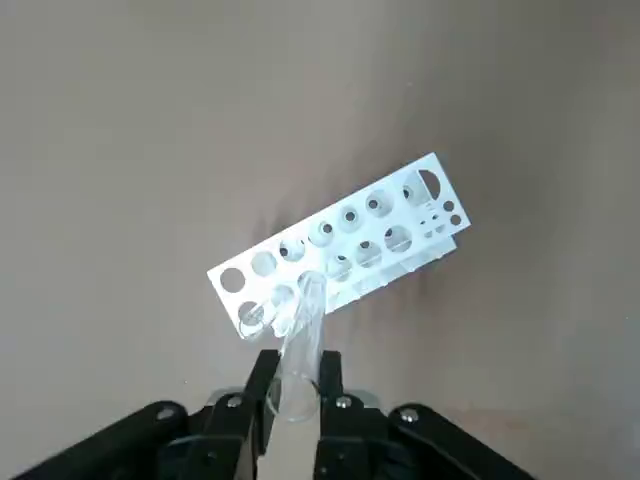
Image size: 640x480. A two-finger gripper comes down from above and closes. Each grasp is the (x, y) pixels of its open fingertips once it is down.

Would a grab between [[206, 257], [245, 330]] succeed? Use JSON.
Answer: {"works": false, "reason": "off_balance"}

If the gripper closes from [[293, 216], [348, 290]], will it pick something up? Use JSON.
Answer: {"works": true}

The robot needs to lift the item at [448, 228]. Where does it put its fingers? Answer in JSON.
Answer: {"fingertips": [[311, 203], [358, 289]]}

